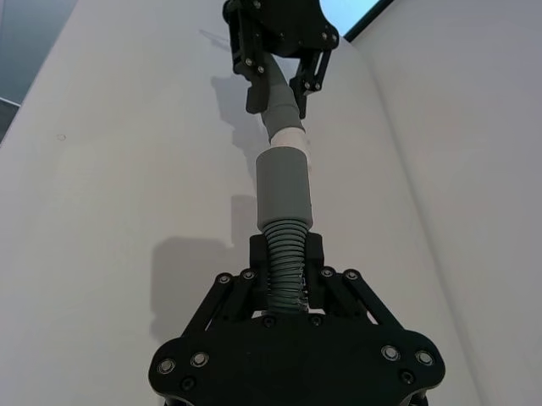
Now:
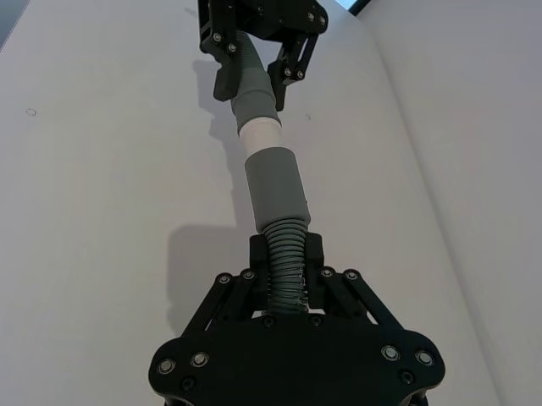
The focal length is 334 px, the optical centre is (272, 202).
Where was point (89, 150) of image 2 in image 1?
[111, 172]
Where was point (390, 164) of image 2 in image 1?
[383, 185]
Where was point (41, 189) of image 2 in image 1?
[70, 208]
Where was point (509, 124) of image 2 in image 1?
[494, 150]
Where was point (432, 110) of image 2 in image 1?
[422, 134]
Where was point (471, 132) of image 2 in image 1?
[459, 156]
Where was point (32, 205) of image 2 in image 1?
[63, 223]
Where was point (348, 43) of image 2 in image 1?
[344, 69]
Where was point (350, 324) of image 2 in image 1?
on the gripper
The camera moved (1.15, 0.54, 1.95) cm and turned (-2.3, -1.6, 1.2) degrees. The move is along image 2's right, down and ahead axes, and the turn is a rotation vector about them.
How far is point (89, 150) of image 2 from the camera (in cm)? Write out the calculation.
In image 1: (111, 172)
Lens distortion: small
Corrected for the turn = (111, 172) rotated by (2.3, 1.6, -1.2) degrees = (121, 162)
Shift in x = 121 - 89 = 32 px
Pixels from centre = 121 - 272 = -151 px
Depth = (focal length * move right - pixels from centre * move ahead) / shift = (334 * 1.15 - (-151) * 1.95) / 32 = (384.1 - (-294.45)) / 32 = 678.55 / 32 = 21.2 cm
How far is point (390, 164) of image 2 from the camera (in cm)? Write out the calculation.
In image 1: (383, 185)
Lens distortion: small
Corrected for the turn = (383, 185) rotated by (2.3, 1.6, -1.2) degrees = (393, 169)
Shift in y = 169 - 164 = 5 px, too small to triangulate
Depth by eye ≈ 45.3 cm
